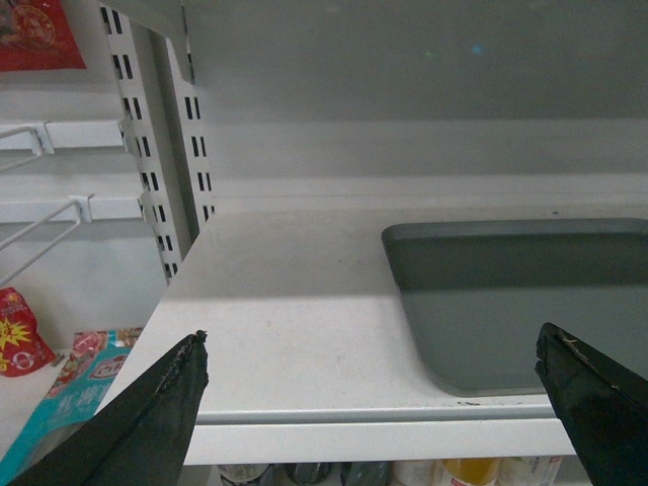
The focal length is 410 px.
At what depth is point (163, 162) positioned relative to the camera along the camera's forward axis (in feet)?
1.83

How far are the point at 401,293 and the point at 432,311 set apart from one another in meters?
0.03

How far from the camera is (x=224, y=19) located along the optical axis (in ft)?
1.55

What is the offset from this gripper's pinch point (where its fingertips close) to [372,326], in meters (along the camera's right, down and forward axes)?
(0.029, 0.044, 0.261)

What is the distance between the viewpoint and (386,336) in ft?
1.14

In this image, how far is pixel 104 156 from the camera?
536mm

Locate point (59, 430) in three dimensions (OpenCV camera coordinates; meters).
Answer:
(-0.335, 0.224, 0.505)

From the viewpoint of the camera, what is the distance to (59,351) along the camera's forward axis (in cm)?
66.8

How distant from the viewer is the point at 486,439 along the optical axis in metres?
0.28

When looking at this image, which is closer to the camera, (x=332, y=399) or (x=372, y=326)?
(x=332, y=399)

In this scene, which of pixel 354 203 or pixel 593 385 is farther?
pixel 354 203

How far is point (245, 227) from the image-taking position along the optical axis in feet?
1.78

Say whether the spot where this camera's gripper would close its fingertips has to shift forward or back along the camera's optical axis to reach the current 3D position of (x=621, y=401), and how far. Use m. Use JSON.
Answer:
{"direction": "back", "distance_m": 0.026}

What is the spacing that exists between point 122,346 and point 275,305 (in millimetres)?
376

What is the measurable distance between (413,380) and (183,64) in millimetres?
437

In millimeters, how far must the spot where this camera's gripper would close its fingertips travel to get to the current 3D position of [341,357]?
237

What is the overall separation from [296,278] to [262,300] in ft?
0.16

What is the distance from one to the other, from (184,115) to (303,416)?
41.0cm

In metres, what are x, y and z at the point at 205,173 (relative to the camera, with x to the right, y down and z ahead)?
(-0.171, -0.106, 0.560)

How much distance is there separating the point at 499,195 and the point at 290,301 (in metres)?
0.36

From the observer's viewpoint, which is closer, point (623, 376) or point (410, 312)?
point (623, 376)

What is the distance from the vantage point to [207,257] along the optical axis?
478 mm

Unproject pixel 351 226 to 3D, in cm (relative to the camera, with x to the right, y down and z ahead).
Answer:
(2.9, -3.2, 53.9)

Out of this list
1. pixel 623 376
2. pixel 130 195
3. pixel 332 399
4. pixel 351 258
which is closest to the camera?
pixel 623 376

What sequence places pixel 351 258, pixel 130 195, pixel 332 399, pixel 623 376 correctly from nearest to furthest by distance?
1. pixel 623 376
2. pixel 332 399
3. pixel 351 258
4. pixel 130 195

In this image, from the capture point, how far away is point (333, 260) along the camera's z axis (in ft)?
1.52

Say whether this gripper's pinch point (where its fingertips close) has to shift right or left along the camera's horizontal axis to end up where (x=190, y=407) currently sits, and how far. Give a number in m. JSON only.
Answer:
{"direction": "left", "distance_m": 0.039}
